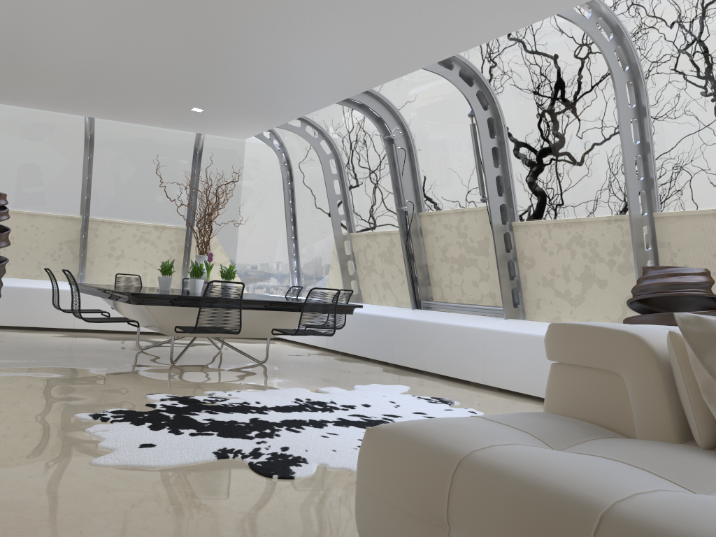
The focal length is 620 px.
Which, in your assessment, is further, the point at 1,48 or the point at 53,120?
the point at 53,120

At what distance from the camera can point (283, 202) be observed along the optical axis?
1031cm

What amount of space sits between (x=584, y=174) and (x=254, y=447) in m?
3.95

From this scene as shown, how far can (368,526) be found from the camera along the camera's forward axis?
203 centimetres

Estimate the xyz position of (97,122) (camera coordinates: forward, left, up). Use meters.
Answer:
(8.97, 3.77, 2.12)

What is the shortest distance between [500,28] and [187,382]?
3861 mm

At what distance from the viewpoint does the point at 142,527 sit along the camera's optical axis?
88.8 inches

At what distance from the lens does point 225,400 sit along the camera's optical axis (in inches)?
185

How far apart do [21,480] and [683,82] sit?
5.08m

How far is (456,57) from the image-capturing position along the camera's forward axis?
5975mm

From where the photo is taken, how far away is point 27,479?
2.68 metres

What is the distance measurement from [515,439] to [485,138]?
4.75 m

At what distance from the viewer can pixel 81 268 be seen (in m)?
9.55

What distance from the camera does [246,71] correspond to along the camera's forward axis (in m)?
5.86

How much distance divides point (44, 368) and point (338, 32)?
13.0ft

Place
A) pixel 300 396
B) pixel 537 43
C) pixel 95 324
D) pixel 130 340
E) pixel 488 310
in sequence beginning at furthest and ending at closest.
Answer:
pixel 95 324 → pixel 130 340 → pixel 488 310 → pixel 537 43 → pixel 300 396

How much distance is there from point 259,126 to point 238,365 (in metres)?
3.05

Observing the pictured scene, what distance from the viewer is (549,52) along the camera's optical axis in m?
5.46

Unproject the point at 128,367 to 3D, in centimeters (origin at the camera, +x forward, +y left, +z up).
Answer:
(609, 226, -97)

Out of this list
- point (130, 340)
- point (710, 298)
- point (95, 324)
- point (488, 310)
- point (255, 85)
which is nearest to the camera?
point (710, 298)

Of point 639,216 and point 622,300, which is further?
point 622,300

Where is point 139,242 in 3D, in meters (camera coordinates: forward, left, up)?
(9.71, 3.42, 0.40)

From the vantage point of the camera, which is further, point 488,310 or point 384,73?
point 488,310
